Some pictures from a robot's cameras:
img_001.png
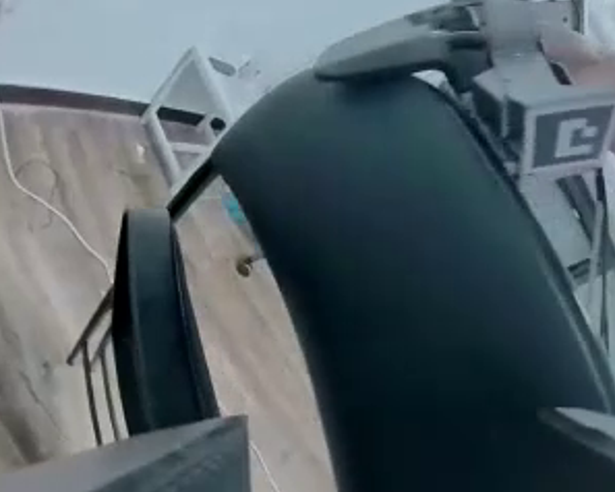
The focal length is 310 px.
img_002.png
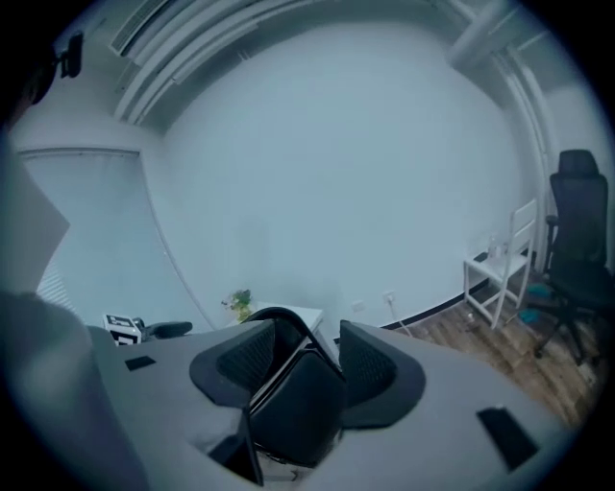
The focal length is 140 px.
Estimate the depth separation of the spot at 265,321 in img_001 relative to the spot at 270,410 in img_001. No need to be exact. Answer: 249 millimetres.
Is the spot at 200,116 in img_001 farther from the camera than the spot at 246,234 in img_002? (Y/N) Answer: Y.
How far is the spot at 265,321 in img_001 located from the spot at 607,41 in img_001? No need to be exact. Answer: 2156 millimetres.
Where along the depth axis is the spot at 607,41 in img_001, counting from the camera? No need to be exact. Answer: 924 millimetres.
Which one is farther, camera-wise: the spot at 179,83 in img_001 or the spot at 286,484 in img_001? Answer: The spot at 179,83 in img_001.
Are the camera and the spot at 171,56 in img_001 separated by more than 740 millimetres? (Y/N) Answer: Y.
